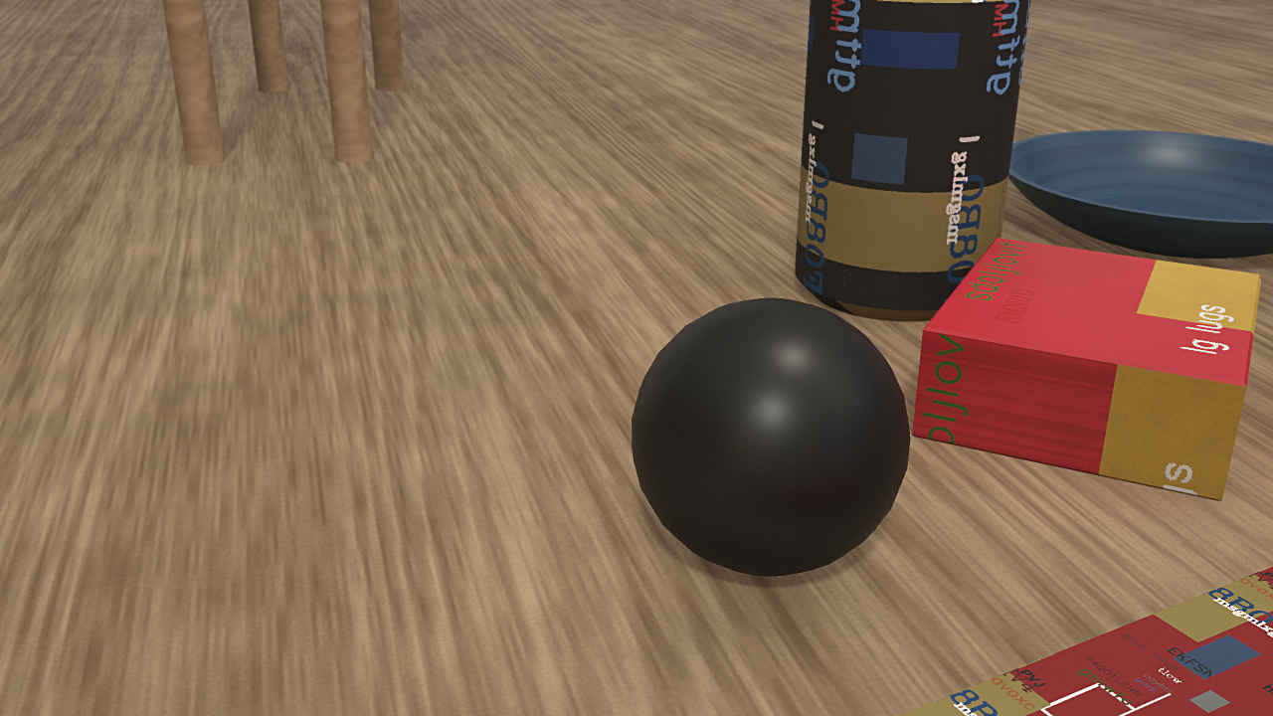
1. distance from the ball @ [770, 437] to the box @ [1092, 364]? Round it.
Best guess: 10 cm.
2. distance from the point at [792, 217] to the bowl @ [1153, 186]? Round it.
Best guess: 16 cm.
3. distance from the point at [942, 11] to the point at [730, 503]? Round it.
Best guess: 18 cm.
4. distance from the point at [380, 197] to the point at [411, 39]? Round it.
Best guess: 43 cm.
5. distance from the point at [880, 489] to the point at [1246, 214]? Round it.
Best guess: 33 cm.
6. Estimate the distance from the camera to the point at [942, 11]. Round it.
Roughly 35 cm.
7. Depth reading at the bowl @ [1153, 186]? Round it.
Approximately 51 cm.
